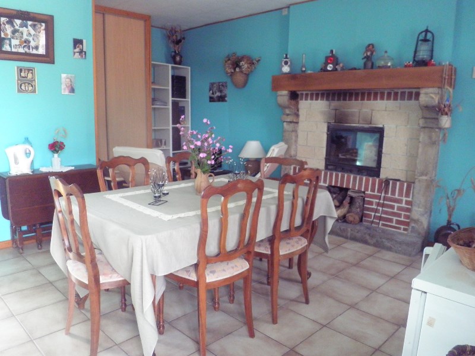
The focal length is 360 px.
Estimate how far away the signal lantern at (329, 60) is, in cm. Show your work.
Edges: (333, 49), (325, 71)
True size ≈ 25.6 cm
Size in pixels = √((333 − 325)² + (71 − 49)²) = 23 px
Depth = focal length × true size / size in pixels = 360 × 25.6 / 23 = 400.7 cm
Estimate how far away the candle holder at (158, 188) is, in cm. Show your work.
Edges: (157, 166), (157, 205)
True size ≈ 23.9 cm
Size in pixels = 205 − 166 = 39 px
Depth = focal length × true size / size in pixels = 360 × 23.9 / 39 = 220.6 cm
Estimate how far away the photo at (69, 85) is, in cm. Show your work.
Edges: (68, 74), (68, 94)
True size ≈ 20.6 cm
Size in pixels = 94 − 74 = 20 px
Depth = focal length × true size / size in pixels = 360 × 20.6 / 20 = 370.8 cm
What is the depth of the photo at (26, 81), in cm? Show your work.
Edges: (26, 66), (26, 93)
True size ≈ 25.2 cm
Size in pixels = 93 − 66 = 27 px
Depth = focal length × true size / size in pixels = 360 × 25.2 / 27 = 336.0 cm
